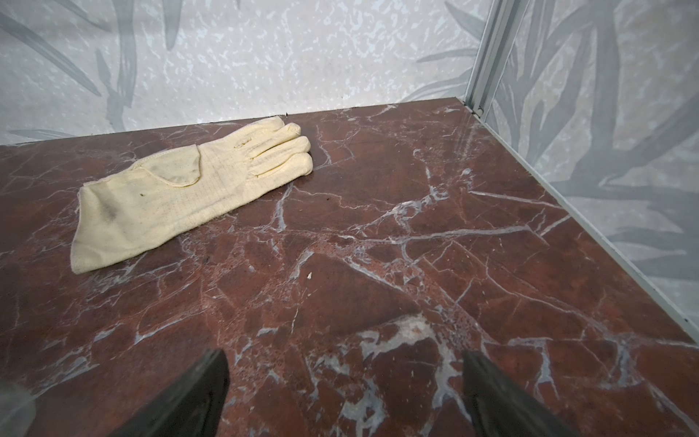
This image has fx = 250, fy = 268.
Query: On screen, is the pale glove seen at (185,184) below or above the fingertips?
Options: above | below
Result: above
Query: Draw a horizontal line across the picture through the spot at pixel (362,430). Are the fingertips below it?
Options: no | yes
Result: no
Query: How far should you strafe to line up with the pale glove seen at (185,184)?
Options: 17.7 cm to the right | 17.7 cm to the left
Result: 17.7 cm to the left
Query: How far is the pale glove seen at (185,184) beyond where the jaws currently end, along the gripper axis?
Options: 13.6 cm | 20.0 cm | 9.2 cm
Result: 20.0 cm
